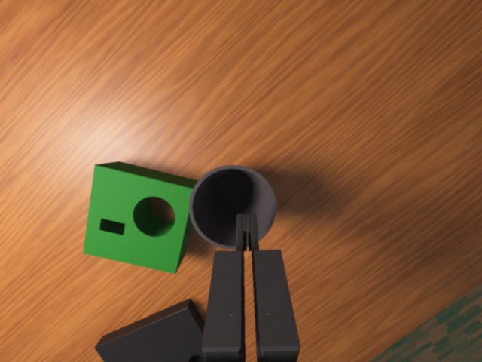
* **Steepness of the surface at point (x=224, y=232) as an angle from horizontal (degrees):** 82 degrees
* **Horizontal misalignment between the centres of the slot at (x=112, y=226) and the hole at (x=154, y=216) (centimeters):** 4.6 centimeters
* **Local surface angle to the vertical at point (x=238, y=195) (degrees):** 90 degrees
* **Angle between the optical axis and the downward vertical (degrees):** 10 degrees
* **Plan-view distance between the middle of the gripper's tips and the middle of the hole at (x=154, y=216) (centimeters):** 9.6 centimeters
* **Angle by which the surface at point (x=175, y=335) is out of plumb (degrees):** 90 degrees
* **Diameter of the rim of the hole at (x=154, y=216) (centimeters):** 4.4 centimeters
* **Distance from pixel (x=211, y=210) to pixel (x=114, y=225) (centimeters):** 11.5 centimeters
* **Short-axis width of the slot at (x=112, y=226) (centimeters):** 1.3 centimeters
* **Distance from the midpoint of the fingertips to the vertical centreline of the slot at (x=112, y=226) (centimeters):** 14.1 centimeters
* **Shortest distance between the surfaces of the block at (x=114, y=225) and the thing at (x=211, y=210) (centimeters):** 1.0 centimeters
